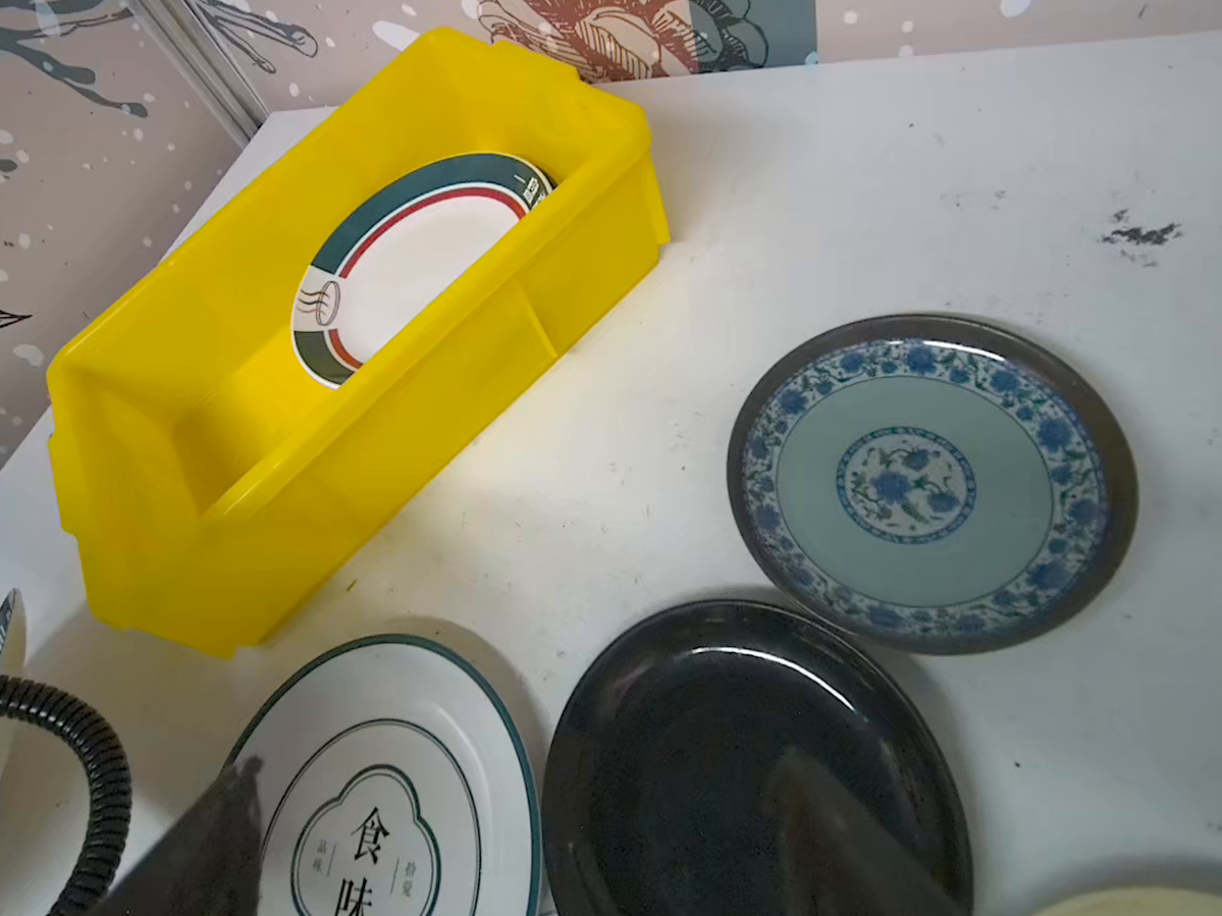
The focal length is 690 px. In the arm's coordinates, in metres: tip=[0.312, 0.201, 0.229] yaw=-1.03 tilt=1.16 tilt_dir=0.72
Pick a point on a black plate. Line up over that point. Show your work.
Black plate: at (726, 683)
Going straight down, the gripper lands at: (750, 914)
Offset right in the image ≈ 0.006 m, ignoring height (the point only appears left of the landing spot because of the viewpoint)
Offset up in the image ≈ 0.074 m
Image right, in the arm's axes = (cos(yaw), sin(yaw)) = (cos(-1.03), sin(-1.03)) = (0.515, -0.857)
Image up, in the arm's axes = (-sin(yaw), cos(yaw)) = (0.857, 0.515)
Move = offset right × image right + offset up × image up = 0.006 × (0.515, -0.857) + 0.074 × (0.857, 0.515) = (0.067, 0.033) m
Goal = tip + move = (0.312, 0.201) + (0.067, 0.033) = (0.379, 0.234) m
Distance to move = √(0.067² + 0.033²) = 0.075 m
Lined up to begin with (within 0.02 m)? 0.075 ≥ 0.02, so no
